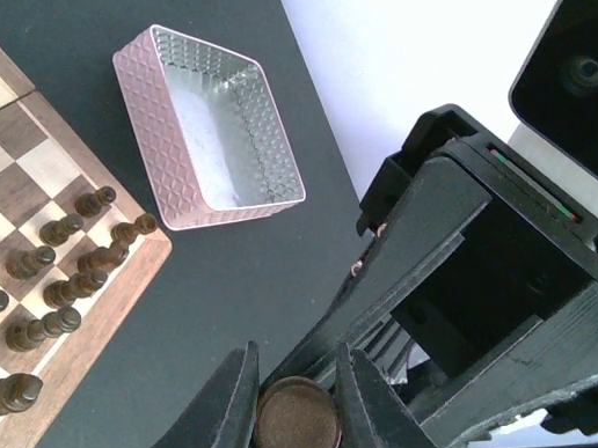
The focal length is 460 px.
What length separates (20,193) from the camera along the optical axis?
263 millimetres

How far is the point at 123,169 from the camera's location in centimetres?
36.5

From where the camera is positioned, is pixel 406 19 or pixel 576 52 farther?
pixel 406 19

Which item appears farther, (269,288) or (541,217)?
(269,288)

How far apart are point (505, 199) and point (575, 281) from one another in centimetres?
2.6

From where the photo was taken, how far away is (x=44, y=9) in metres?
0.35

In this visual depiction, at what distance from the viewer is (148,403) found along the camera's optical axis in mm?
318

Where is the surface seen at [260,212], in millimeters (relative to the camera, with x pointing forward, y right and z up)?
(464, -40, 12)

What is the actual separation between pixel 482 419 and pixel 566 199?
0.07m

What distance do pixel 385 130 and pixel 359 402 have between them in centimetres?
74.5

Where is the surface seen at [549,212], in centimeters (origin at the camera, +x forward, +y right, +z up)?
(12.2, 6.7, 0.3)

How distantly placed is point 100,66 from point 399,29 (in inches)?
20.70

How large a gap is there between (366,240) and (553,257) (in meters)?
0.62

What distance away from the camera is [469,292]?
5.65 inches

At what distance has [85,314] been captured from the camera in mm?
274

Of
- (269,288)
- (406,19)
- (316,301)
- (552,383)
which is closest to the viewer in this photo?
(552,383)

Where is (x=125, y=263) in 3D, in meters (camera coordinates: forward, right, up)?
(0.310, -0.119, -0.027)

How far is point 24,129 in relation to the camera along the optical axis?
0.911 feet

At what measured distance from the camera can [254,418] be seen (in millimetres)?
83

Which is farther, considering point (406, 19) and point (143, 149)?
point (406, 19)

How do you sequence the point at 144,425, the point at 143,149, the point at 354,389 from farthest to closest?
the point at 143,149 → the point at 144,425 → the point at 354,389

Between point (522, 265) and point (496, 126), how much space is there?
2.117 feet

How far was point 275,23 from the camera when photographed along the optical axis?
2.359 feet
